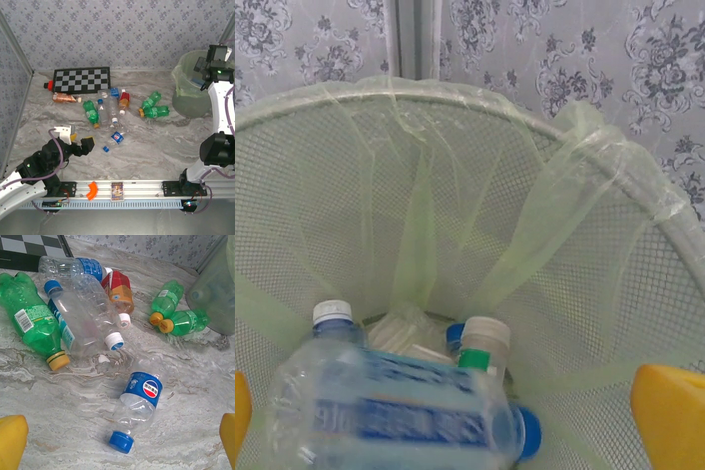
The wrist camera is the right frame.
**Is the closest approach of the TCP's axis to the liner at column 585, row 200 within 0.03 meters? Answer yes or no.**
no

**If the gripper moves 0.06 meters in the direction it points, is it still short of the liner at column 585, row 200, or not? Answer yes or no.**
yes

